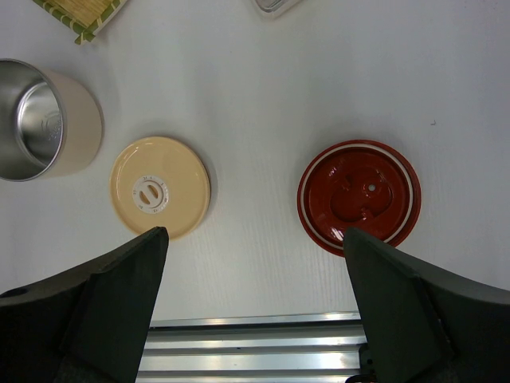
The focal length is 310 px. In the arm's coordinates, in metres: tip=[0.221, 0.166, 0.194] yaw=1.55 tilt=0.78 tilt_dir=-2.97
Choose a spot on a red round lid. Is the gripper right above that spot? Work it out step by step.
Red round lid: at (360, 183)
Going straight down, the gripper lands at: (288, 194)
Gap right in the picture ≈ 0.071 m
Gap up in the picture ≈ 0.012 m
Picture right, in the arm's axes = (cos(yaw), sin(yaw)) = (cos(1.55), sin(1.55)) = (0.021, 1.000)
Picture up, in the arm's axes = (-sin(yaw), cos(yaw)) = (-1.000, 0.021)
Move = gap right · picture right + gap up · picture up = 0.071 · (0.021, 1.000) + 0.012 · (-1.000, 0.021) = (-0.011, 0.071) m
Goal = tip + move = (0.221, 0.166) + (-0.011, 0.071) = (0.210, 0.237) m
Distance to move = √((-0.011)² + 0.071²) = 0.072 m
Lined up (within 0.02 m)? 0.072 ≥ 0.02, so no
